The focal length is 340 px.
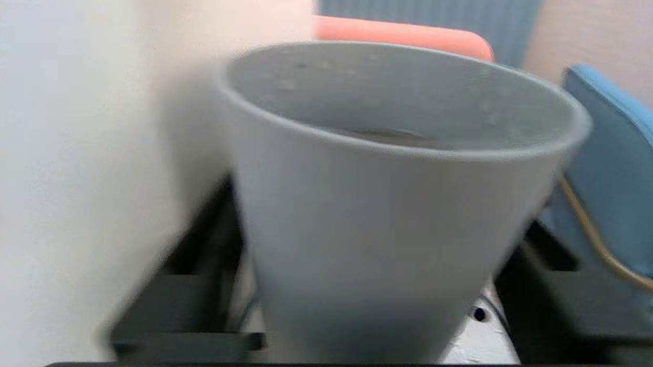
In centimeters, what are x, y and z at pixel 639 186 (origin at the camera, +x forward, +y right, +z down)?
(53.6, 49.5, 0.5)

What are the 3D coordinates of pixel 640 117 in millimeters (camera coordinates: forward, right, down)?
(531, 491, -104)

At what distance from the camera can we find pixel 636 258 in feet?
1.822

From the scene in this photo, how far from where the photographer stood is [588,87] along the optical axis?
68.4 cm

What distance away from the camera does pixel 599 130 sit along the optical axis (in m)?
0.651

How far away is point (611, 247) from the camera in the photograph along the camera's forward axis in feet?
2.065

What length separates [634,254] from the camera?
561 millimetres

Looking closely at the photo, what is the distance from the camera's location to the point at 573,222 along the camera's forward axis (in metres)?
0.792

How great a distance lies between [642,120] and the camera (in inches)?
20.60

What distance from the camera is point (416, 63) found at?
0.109m

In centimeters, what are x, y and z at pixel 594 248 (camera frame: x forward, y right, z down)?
(67.2, 53.2, 12.9)

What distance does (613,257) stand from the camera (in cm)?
61.8
